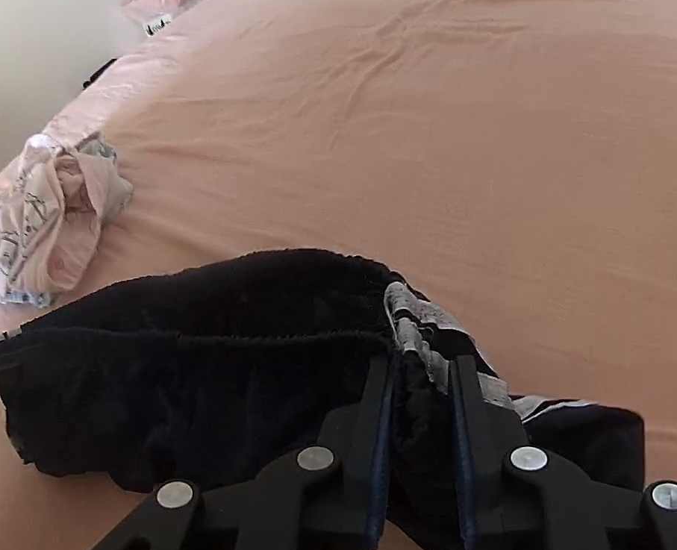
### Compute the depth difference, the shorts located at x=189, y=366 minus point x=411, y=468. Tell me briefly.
Taking point x=411, y=468 as the reference, the shorts located at x=189, y=366 is farther away by 3.4cm.

